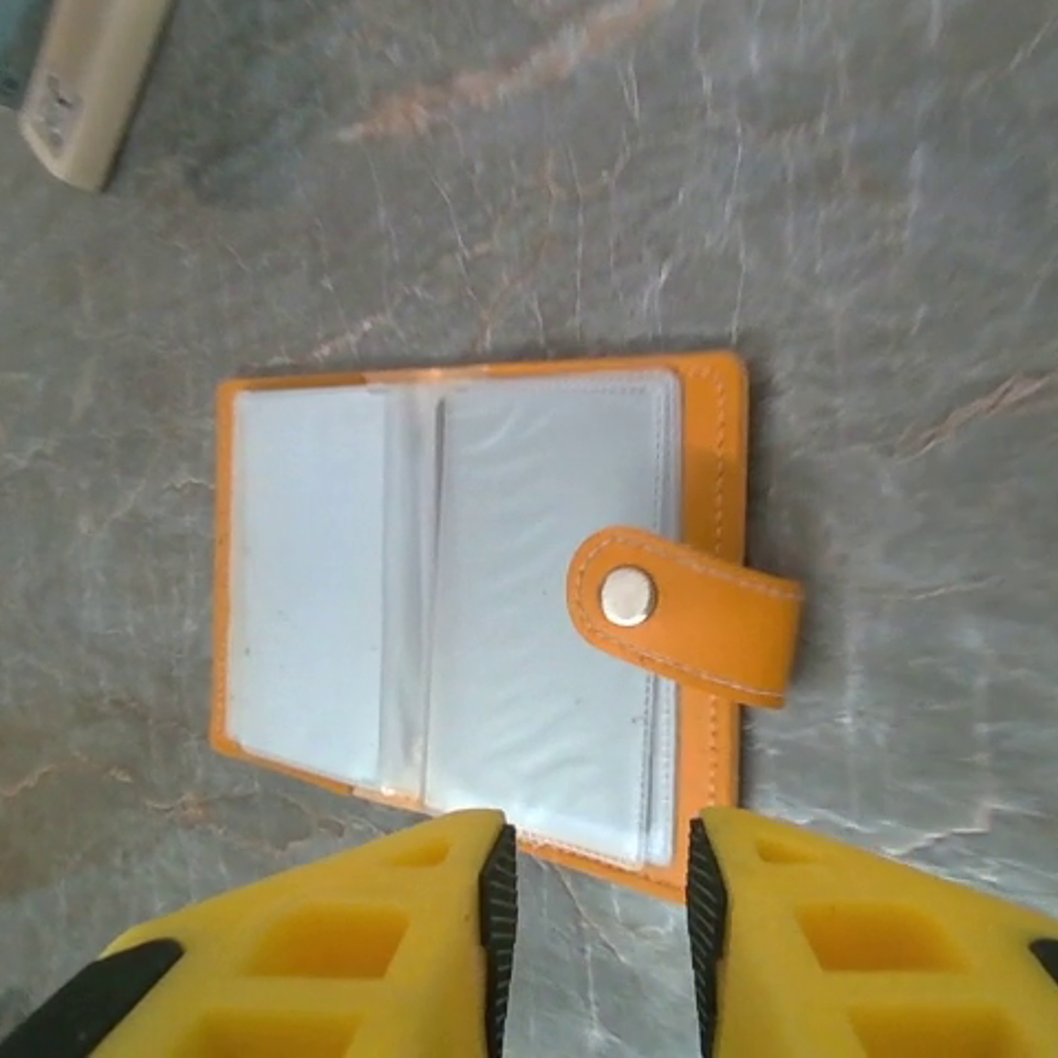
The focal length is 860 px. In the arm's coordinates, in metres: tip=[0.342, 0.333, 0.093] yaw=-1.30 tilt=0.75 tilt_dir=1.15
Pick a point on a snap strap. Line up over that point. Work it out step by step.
Snap strap: pixel (684, 611)
Spot straight below the gripper: (835, 721)
Gap right in the picture: about -0.016 m
Gap up in the picture: about 0.021 m
Picture right, in the arm's axes = (cos(yaw), sin(yaw)) = (cos(-1.30), sin(-1.30)) = (0.267, -0.964)
Picture up, in the arm's axes = (-sin(yaw), cos(yaw)) = (0.964, 0.267)
Move = gap right * picture right + gap up * picture up = -0.016 * (0.267, -0.964) + 0.021 * (0.964, 0.267) = (0.016, 0.021) m
Goal = tip + move = (0.342, 0.333) + (0.016, 0.021) = (0.358, 0.354) m
Distance to move = sqrt(0.016^2 + 0.021^2) = 0.026 m
Lined up before moving (within 0.02 m)? 0.026 >= 0.02, so no
